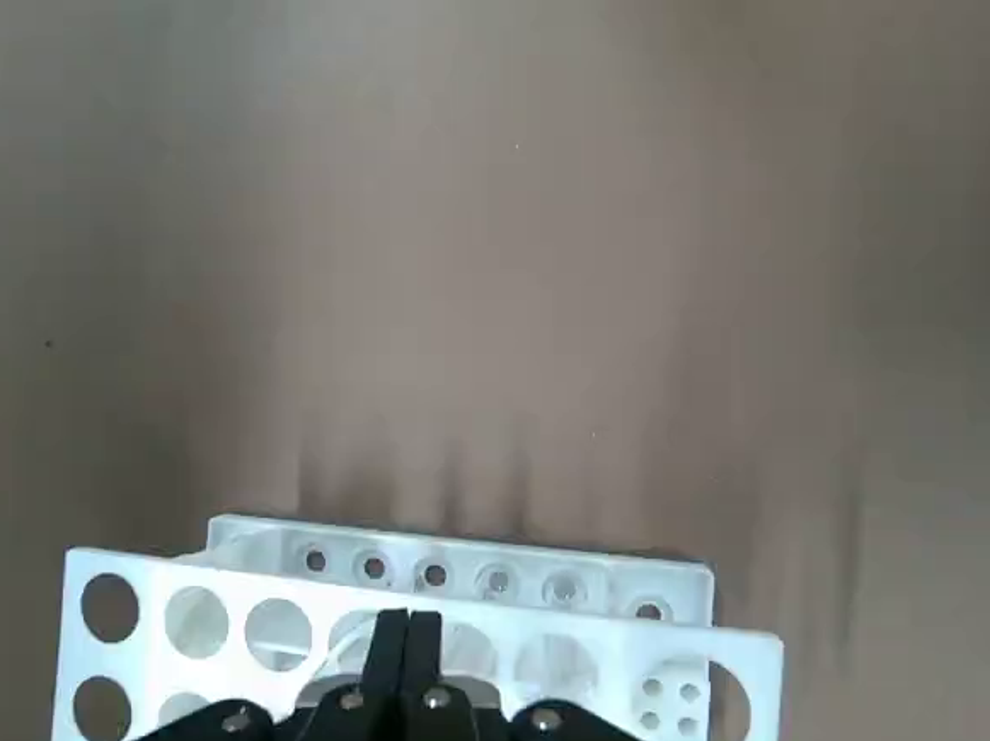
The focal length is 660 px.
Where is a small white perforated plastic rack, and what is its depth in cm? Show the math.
Pixel: (261, 614)
Opposite edges: (61, 632), (779, 681)
Size in pixels = sqrt((779 - 61)**2 + (681 - 632)**2) = 720 px
True size ~ 21.8 cm
Distance = focal length * true size / size in pixels = 660 * 21.8 / 720 = 20.0 cm
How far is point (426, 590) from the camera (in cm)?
28.8
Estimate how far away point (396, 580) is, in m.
0.289
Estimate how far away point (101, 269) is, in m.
0.326
